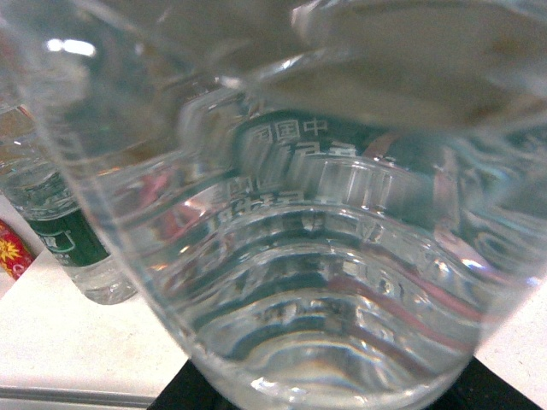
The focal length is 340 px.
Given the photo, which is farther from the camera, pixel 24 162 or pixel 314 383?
pixel 24 162

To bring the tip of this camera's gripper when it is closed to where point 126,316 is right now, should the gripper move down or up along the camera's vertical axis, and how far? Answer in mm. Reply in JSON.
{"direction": "down", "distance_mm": 72}

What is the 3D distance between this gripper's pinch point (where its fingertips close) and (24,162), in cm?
22.8

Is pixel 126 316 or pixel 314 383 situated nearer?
pixel 314 383

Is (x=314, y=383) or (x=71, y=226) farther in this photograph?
(x=71, y=226)

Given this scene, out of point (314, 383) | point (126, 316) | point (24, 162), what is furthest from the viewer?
point (126, 316)

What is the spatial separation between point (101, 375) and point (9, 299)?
0.526ft

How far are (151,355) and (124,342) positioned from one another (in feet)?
0.103

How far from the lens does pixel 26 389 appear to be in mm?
274

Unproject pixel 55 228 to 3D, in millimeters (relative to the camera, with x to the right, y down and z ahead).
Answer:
(-169, 11, 256)

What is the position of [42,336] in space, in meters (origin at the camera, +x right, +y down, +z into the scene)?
(-0.217, 0.113, 0.309)

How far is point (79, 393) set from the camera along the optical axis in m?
0.266

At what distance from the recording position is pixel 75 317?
32.2cm

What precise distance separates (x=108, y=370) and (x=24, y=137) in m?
0.187

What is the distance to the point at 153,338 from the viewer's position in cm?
29.2

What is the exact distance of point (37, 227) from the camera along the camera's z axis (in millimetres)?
256

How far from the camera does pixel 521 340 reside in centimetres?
25.1

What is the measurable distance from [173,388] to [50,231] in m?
0.248

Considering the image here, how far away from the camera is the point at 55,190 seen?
240mm

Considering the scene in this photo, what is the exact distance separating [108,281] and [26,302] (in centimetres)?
11.5

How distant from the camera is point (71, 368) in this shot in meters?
0.281

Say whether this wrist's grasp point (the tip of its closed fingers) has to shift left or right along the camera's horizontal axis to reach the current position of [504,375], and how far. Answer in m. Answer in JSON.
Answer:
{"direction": "right", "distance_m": 0.145}

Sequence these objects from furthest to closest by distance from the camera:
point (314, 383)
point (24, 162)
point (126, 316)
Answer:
1. point (126, 316)
2. point (24, 162)
3. point (314, 383)

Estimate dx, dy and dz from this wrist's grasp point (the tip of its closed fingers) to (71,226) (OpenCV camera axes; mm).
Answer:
(-168, -13, 157)

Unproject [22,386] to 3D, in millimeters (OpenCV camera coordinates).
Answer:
(-209, 140, 276)

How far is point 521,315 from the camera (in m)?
0.264

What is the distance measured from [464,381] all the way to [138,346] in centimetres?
28.5
